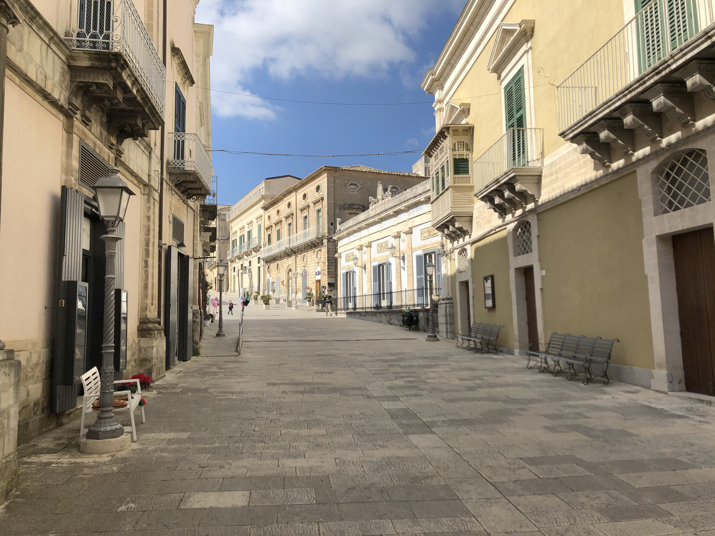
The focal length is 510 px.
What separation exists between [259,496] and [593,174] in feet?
26.6

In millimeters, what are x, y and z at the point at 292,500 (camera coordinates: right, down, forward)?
(-488, 1742, 3842)

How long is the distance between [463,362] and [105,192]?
8.82m

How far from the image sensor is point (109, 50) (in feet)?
20.9

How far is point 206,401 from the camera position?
7.68 metres

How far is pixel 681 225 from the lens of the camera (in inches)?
284

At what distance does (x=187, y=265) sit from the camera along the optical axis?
44.9ft

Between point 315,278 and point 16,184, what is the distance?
3472cm

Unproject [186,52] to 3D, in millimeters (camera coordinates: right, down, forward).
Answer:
(-4835, -6099, 14484)

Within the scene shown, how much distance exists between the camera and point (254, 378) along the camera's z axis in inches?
384

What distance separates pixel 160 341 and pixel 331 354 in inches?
196

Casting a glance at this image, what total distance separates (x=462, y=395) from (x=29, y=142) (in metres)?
6.65

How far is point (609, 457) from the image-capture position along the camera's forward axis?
4742 mm

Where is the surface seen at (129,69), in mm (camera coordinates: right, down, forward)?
(-2998, -2611, 6730)

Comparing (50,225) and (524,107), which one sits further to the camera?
(524,107)

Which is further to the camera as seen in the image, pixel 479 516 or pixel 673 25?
pixel 673 25

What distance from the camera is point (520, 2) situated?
12367 millimetres

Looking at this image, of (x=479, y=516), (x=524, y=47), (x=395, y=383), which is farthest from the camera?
(x=524, y=47)

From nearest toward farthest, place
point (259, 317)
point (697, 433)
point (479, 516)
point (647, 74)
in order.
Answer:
point (479, 516) < point (697, 433) < point (647, 74) < point (259, 317)

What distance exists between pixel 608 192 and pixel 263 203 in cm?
4765

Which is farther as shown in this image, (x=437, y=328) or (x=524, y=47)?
(x=437, y=328)

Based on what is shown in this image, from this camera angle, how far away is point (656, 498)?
3760mm

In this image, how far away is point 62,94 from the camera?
627 cm
